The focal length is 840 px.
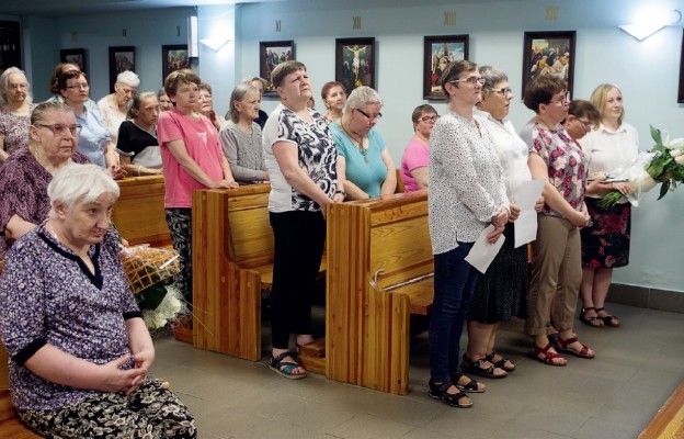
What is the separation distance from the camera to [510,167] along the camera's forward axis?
14.9ft

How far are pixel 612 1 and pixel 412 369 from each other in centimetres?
348

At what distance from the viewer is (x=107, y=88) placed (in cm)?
1069

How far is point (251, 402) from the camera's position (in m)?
4.39

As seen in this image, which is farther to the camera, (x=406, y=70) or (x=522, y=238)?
(x=406, y=70)

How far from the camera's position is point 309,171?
15.1 feet

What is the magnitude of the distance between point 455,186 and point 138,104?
3038 mm

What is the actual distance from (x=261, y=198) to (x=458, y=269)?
1.66 meters

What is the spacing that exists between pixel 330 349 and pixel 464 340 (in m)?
1.27

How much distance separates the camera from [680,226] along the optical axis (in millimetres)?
6445

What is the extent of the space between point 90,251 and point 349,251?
1875mm

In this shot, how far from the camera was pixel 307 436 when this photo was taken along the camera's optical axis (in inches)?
155

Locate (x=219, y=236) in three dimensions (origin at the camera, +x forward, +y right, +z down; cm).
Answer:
(507, -74, 10)

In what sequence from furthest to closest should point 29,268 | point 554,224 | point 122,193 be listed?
point 122,193, point 554,224, point 29,268

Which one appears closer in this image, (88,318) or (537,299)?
(88,318)

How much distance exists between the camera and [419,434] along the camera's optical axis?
3.98m

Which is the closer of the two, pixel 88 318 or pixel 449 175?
pixel 88 318

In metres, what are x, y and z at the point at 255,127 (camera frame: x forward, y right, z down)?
(5.93, -0.61, -0.65)

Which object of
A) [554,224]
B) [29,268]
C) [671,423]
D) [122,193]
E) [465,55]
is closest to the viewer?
[29,268]

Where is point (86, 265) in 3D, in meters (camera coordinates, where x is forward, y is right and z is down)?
(2.82, -0.86, 0.15)

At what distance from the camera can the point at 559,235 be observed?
4.90m

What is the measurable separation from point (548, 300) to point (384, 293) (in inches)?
46.5

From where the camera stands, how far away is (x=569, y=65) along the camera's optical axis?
681cm
